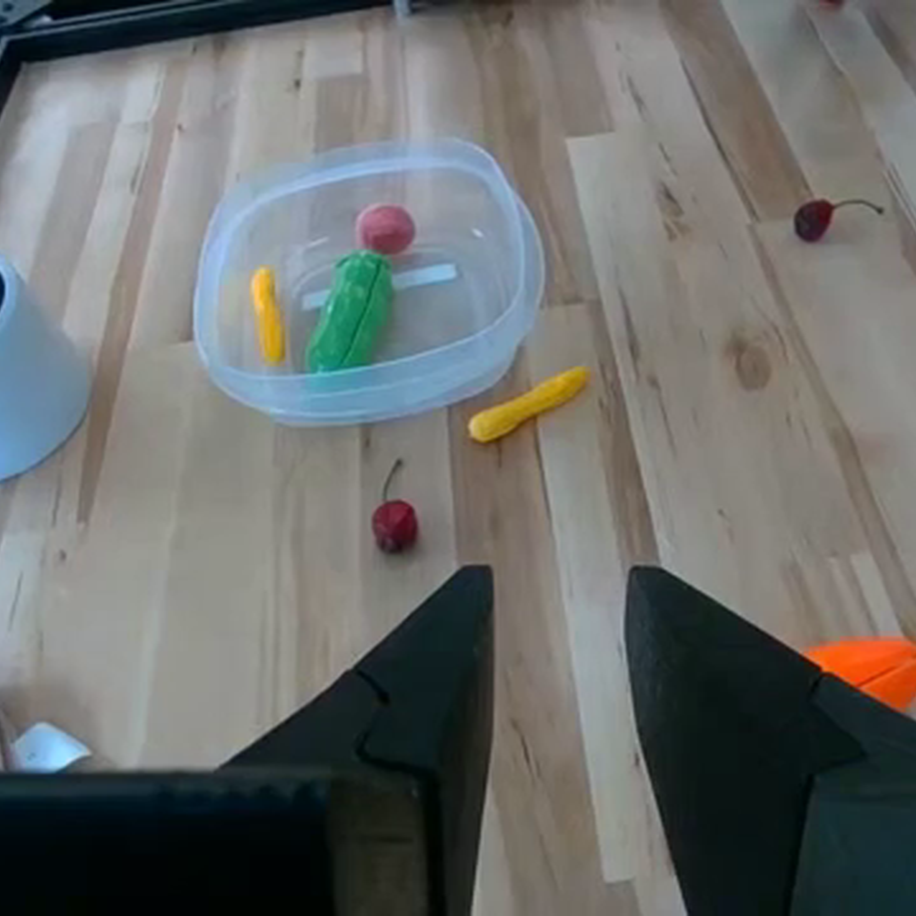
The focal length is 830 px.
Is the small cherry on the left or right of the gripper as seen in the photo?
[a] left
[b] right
[a] left
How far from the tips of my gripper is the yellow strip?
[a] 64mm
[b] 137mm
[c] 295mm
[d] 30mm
[c] 295mm
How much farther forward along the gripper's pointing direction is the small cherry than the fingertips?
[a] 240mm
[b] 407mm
[a] 240mm
